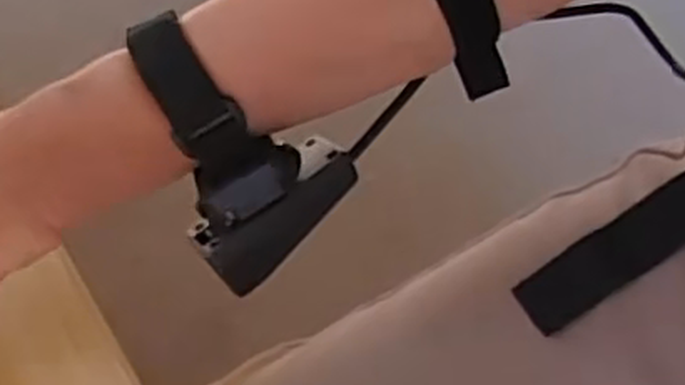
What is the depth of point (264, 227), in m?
0.377
